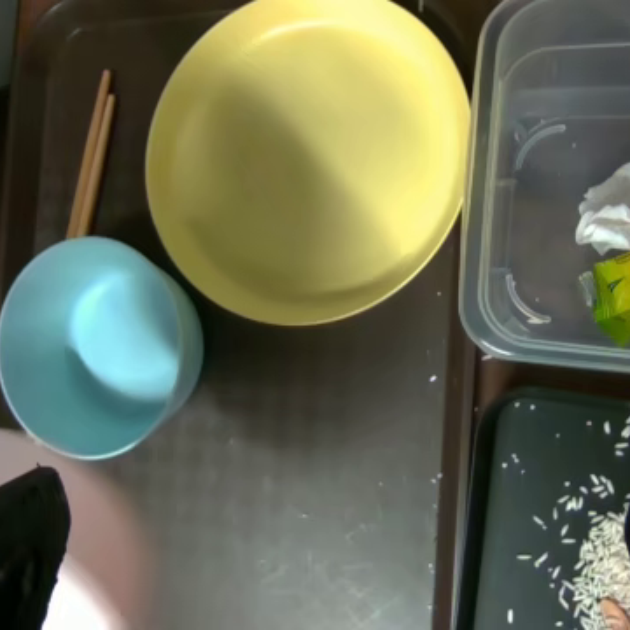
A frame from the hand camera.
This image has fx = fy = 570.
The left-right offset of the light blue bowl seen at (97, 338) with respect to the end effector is 15 cm to the left.
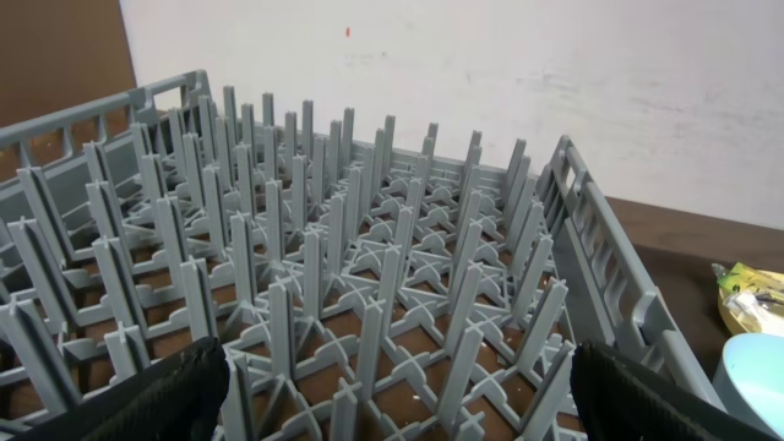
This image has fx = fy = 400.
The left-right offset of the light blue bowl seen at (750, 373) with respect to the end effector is 27 cm to the right.
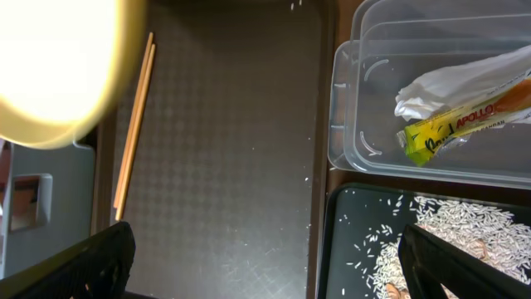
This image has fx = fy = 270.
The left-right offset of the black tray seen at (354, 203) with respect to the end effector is 10 cm to the right.
